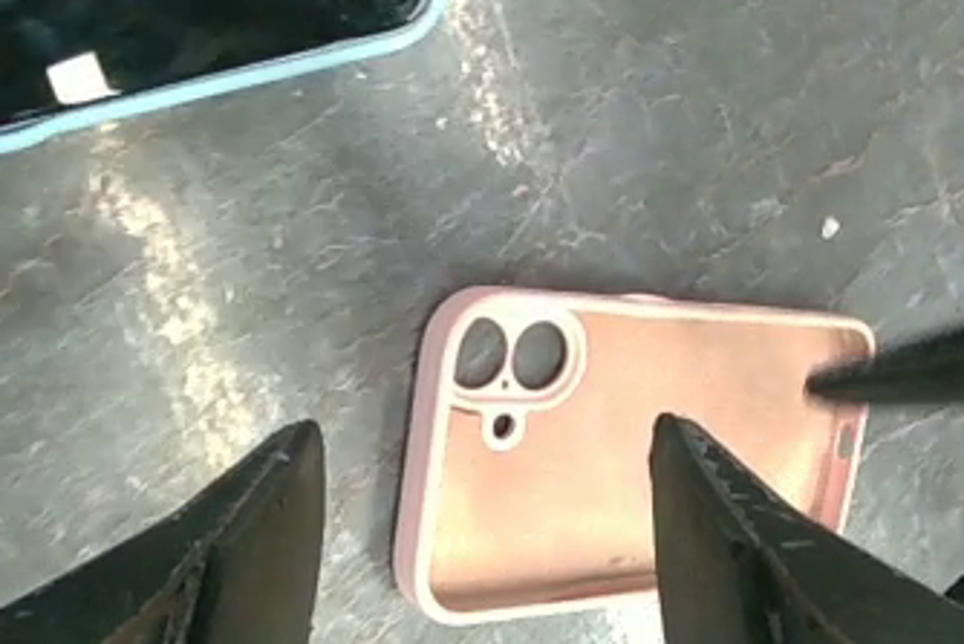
- the phone at pixel (544,388) fingertip range: 4.8 inches
